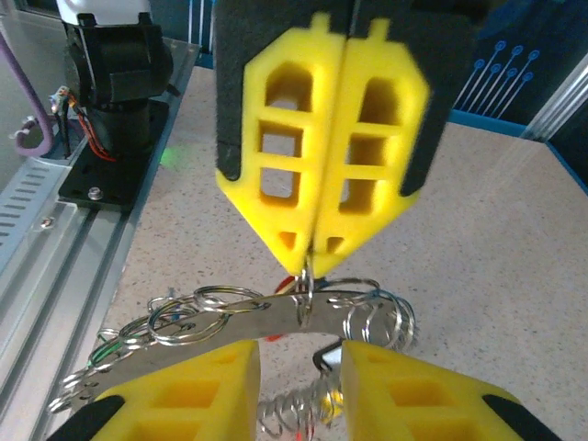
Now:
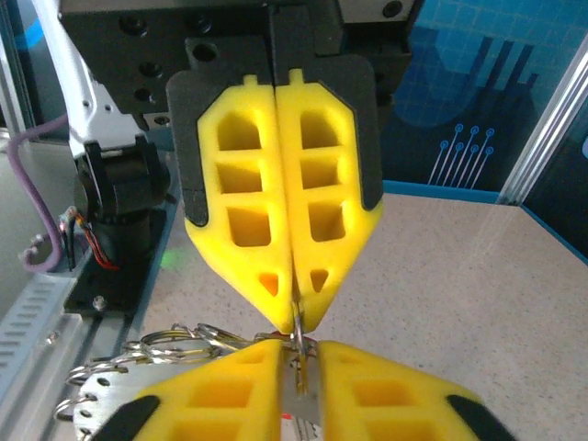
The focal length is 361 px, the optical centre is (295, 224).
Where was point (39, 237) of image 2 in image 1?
[31, 119]
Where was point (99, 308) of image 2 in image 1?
[95, 199]
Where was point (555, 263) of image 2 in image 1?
[569, 206]
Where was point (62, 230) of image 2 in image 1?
[53, 113]
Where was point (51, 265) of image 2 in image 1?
[45, 151]
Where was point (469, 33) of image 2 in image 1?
out of view
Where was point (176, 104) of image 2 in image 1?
moved
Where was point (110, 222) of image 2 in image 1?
[106, 109]
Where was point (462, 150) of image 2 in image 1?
[498, 72]
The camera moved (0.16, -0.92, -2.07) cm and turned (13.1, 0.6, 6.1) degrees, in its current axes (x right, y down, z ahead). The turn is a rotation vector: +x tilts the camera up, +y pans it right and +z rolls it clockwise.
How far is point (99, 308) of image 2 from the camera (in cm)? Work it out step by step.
Match in image 1: (95, 199)
Lens distortion: small
Without the rotation = (95, 199) rotated by (-13.1, -0.6, -6.1) degrees = (89, 304)
Shift in x = 89 - 99 = -10 px
Pixels from centre = 89 - 295 = -206 px
Depth = (focal length × move right - pixels from centre × move ahead) / shift = (361 × 0.16 - (-206) × (-2.07)) / (-10) = (57.76 - 426.42) / (-10) = -368.66 / (-10) = 36.9 cm
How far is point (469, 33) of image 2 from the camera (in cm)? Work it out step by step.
Match in image 1: out of view, so can't triangulate
Depth by eye ≈ 64.7 cm
